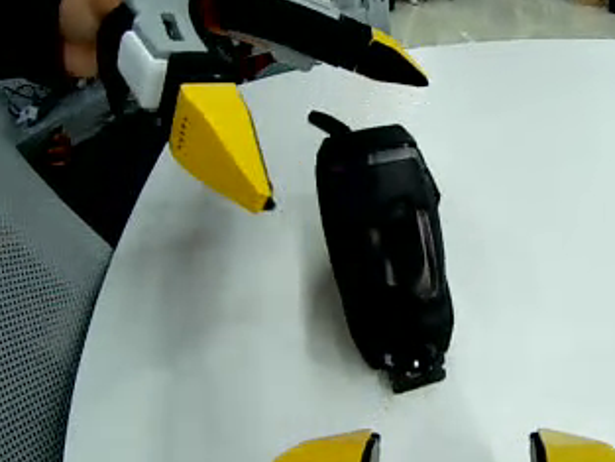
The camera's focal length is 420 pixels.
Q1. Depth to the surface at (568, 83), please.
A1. 34.5cm.

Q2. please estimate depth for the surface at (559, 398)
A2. Roughly 14.1cm.

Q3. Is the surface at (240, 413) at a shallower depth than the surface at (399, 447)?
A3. no

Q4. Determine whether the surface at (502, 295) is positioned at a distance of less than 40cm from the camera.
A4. yes

